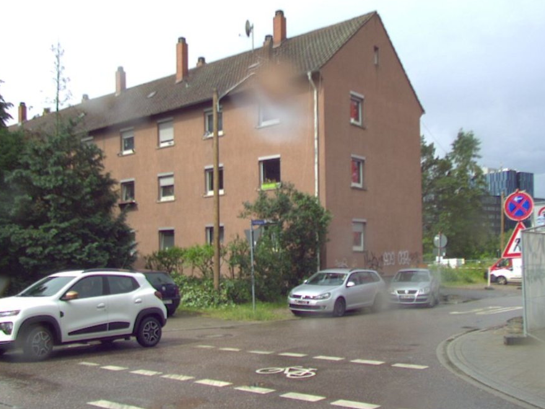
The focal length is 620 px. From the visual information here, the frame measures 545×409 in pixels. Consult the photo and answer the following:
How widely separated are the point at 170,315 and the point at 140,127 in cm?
2244

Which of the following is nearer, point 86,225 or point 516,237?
point 516,237

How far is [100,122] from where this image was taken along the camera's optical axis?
35.1m

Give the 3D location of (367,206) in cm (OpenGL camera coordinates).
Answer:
(425, -9, -2830)

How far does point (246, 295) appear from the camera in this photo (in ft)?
74.1

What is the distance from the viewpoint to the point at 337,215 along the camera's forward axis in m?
26.2

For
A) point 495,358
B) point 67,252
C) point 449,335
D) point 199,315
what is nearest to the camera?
point 495,358

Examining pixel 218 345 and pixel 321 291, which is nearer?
pixel 218 345

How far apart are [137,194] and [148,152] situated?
2.27m

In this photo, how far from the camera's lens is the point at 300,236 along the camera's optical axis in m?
24.2

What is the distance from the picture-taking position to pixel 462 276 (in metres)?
46.8

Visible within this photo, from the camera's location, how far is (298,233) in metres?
23.2

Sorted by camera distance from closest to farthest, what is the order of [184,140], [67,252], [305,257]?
[67,252] → [305,257] → [184,140]

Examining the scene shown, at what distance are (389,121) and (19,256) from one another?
18.2 meters

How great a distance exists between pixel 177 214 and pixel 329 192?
8.89 meters

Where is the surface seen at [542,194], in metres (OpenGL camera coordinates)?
(5.76, 0.19, -13.72)

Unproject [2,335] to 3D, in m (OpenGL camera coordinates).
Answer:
(-4.40, -2.07, -9.70)

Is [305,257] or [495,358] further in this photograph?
[305,257]

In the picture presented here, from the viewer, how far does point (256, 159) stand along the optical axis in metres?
28.1

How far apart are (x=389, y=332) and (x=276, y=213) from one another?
406 inches

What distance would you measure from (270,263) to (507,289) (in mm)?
21962

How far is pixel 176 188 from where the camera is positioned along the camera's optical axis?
31.1 metres

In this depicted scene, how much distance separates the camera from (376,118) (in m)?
29.5
